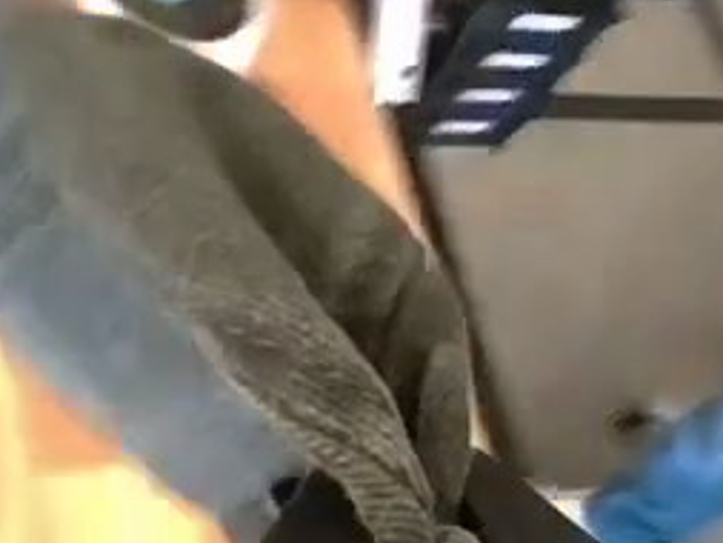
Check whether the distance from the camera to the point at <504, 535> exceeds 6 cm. yep
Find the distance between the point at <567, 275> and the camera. Somewhere near 174.4 cm.
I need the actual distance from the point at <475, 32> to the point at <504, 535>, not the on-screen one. ~65.4 cm
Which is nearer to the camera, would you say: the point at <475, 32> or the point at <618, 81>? The point at <475, 32> is the nearer one.
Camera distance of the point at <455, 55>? Roughly 71.8 cm from the viewpoint.
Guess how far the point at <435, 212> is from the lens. It's about 54.5 cm away.
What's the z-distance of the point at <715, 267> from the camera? The point at <715, 267> sits about 190.6 cm away.
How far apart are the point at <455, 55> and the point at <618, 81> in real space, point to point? Straight line: 147.4 cm.
